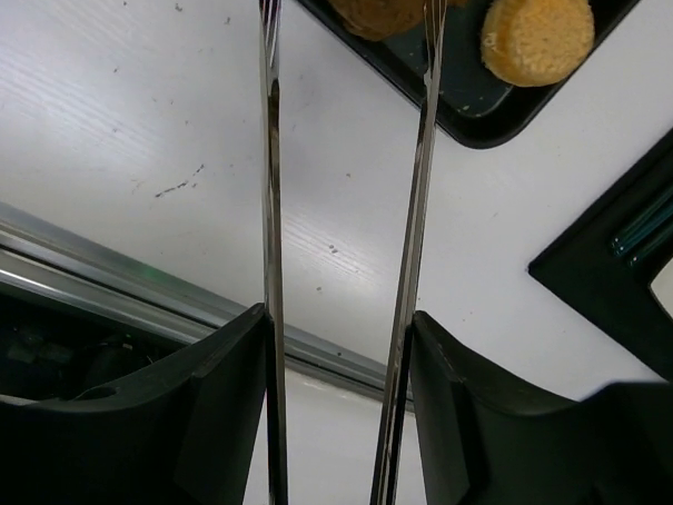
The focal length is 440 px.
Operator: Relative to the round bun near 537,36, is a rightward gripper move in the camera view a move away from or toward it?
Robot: Toward.
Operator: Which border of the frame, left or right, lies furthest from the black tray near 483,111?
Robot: Left.
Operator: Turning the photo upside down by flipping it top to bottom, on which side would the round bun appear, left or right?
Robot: Right.
